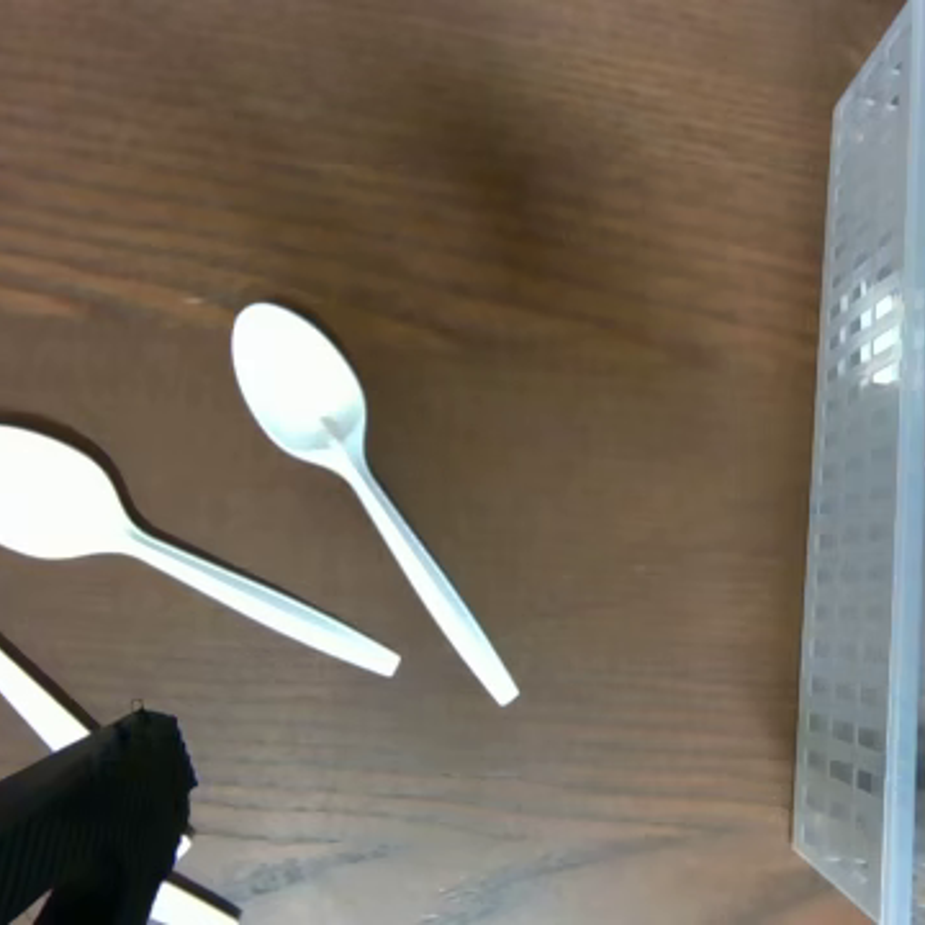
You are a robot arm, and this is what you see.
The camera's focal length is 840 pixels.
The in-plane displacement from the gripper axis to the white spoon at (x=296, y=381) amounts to 10.0 centimetres to the left and 3.5 centimetres down.
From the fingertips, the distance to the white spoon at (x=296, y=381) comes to 24.0 centimetres.
